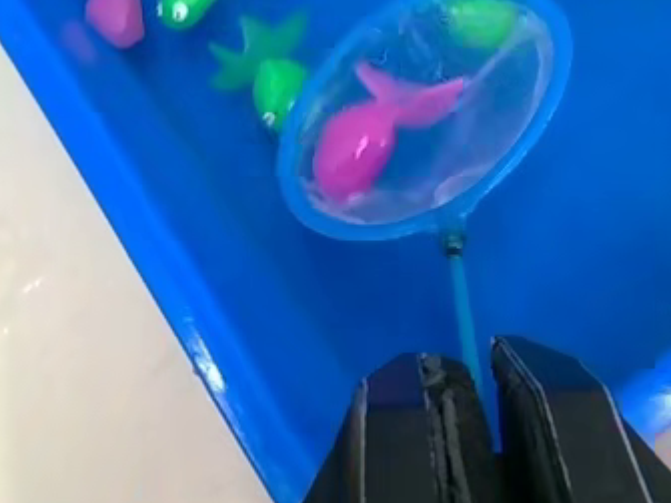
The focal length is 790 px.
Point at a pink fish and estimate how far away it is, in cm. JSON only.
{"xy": [355, 141], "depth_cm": 17.8}
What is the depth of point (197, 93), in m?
0.225
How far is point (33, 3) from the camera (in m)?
0.181
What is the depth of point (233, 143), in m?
0.217
